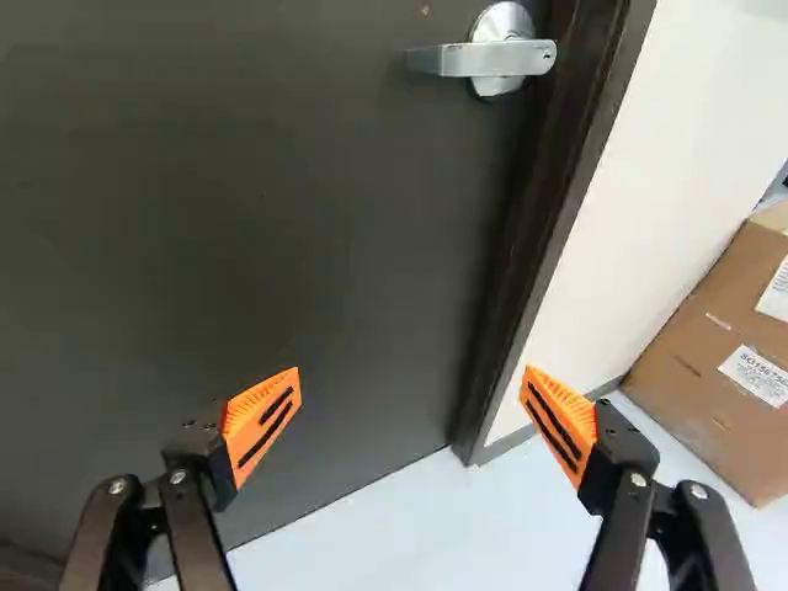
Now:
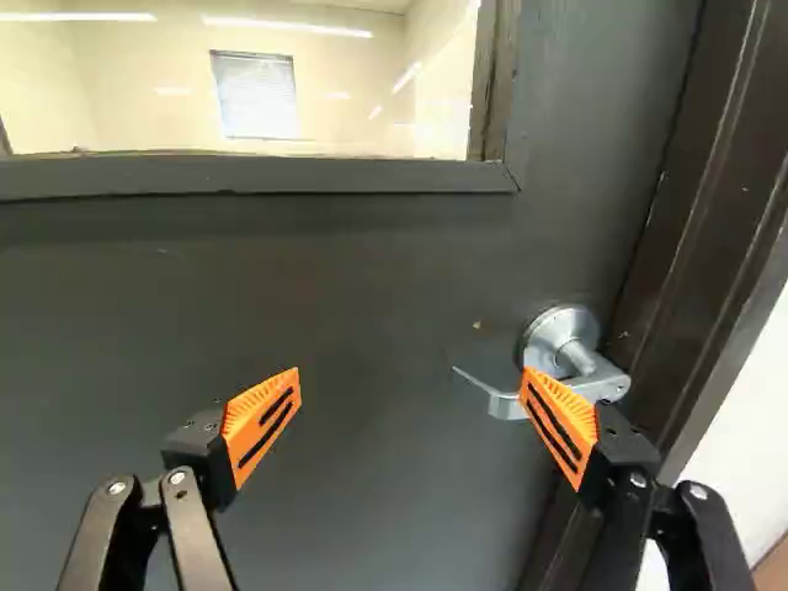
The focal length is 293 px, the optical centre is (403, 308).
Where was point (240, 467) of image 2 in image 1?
on the gripper
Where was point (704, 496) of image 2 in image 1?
on the gripper
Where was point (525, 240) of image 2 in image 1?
out of view
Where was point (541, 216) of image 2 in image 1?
out of view
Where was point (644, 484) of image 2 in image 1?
on the gripper
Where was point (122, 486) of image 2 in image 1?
on the gripper
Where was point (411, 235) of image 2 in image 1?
out of view
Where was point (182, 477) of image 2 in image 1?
on the gripper
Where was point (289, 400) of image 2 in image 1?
on the gripper
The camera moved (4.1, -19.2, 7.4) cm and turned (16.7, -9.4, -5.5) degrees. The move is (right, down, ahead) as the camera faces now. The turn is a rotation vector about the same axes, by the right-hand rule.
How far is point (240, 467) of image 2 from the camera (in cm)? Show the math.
Same point in image 1: it moves with the camera, so can't triangulate
Depth ≈ 12.6 cm
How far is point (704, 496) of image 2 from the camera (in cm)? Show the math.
Same point in image 1: it moves with the camera, so can't triangulate
Depth ≈ 9.4 cm
